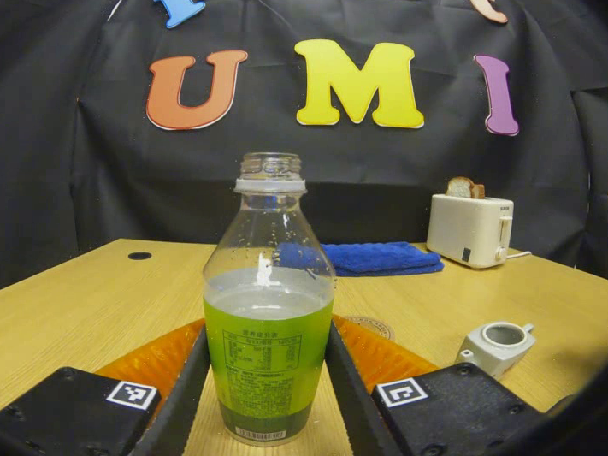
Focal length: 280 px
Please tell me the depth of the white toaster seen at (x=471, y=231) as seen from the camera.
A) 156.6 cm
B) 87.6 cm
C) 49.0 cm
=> C)
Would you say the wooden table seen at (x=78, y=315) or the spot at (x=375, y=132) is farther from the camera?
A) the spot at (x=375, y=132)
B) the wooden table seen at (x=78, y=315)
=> A)
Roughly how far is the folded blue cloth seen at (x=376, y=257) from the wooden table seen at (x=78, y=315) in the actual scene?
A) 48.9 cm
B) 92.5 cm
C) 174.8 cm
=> A)
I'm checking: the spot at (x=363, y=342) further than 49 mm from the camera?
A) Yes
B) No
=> A)
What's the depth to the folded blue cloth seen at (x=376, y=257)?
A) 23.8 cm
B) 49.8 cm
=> B)
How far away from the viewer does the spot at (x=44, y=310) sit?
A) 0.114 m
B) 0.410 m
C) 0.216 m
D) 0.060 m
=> C)
